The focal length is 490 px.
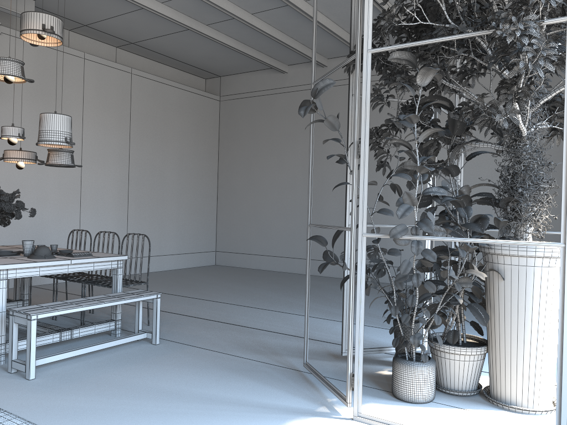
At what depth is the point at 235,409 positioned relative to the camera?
3.11 meters

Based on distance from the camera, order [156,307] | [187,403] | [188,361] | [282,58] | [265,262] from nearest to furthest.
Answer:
[187,403]
[188,361]
[156,307]
[282,58]
[265,262]

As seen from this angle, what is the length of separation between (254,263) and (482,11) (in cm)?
793

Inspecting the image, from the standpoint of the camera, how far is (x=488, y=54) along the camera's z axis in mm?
3211

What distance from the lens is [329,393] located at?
343cm

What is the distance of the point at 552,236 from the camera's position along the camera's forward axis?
758cm

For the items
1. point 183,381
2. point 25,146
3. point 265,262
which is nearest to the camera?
point 183,381

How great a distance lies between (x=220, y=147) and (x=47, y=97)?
4.16m

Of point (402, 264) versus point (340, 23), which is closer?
point (402, 264)

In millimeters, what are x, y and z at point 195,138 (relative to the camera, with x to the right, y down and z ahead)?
(-1899, -1600, 10628)

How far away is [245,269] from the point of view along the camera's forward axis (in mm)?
10601

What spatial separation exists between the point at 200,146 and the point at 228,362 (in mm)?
7326

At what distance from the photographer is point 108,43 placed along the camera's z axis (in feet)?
30.3

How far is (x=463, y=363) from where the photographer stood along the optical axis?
3.40m

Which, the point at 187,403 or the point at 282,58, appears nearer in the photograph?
the point at 187,403

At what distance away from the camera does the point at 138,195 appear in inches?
369

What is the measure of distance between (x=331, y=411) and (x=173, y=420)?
98cm

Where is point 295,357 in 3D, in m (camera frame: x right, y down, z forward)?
(0.10, 1.26, 4.27)

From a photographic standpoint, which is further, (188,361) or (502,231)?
(188,361)

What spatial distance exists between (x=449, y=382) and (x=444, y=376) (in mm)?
50

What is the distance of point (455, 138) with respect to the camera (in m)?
3.81

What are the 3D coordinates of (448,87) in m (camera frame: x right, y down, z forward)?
(1.24, -0.94, 3.68)

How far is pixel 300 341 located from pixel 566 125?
125 inches
